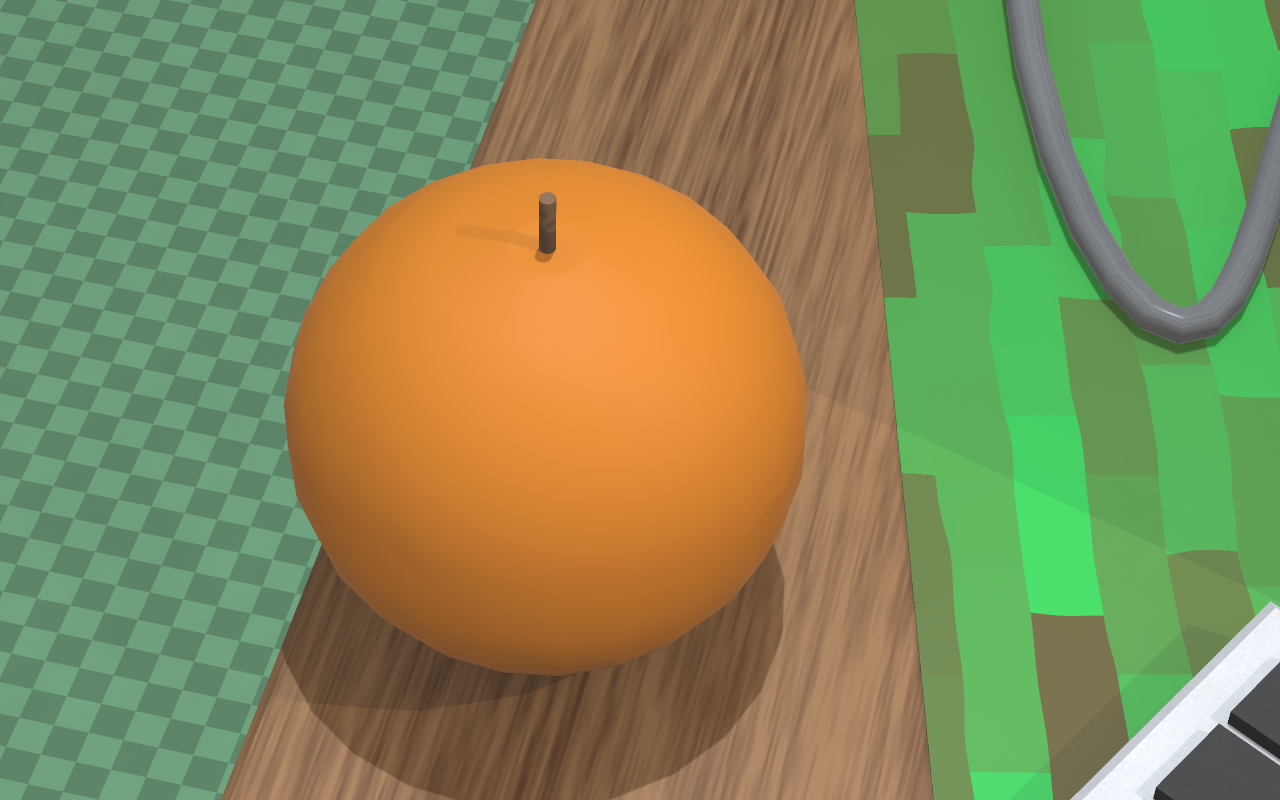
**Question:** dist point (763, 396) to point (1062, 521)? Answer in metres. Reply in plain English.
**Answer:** Looks like 0.08 metres.

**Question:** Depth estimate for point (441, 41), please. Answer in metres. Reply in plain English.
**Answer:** The depth is 1.84 metres.

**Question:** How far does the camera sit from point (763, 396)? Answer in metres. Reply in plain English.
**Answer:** Approximately 0.46 metres.

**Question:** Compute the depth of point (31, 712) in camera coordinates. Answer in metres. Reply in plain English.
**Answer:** Around 1.51 metres.

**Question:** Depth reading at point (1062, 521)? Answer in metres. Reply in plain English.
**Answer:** It's 0.52 metres away.

